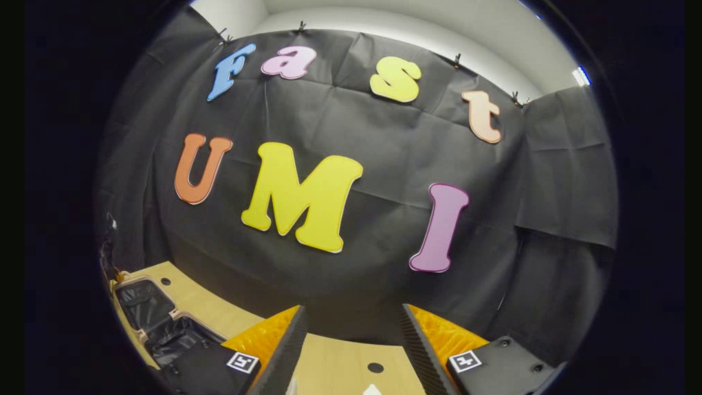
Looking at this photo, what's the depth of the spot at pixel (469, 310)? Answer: around 68.8 cm
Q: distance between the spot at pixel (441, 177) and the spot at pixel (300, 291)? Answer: around 64.0 cm
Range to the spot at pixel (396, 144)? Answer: around 70.5 cm
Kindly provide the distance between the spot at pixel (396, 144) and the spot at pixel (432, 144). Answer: around 12.4 cm
